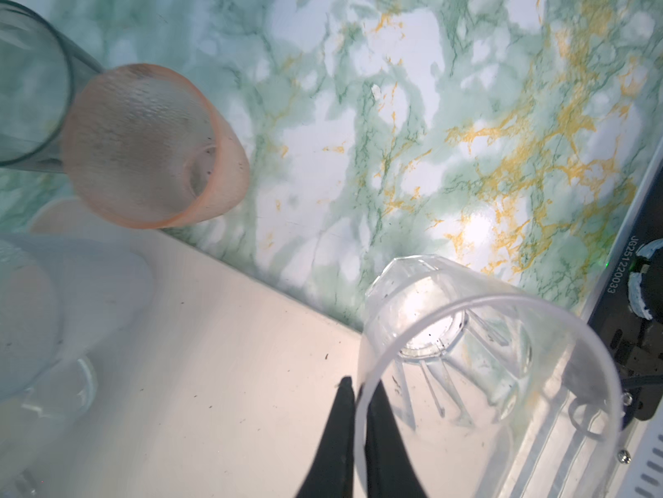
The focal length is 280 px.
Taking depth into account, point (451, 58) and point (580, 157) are 0.128 m apart.
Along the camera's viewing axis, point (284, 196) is 0.216 m out.
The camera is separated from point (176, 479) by 0.232 m.
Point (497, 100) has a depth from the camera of 0.201 m.
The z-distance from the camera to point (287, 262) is 0.219 m.
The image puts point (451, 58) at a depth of 0.201 m.
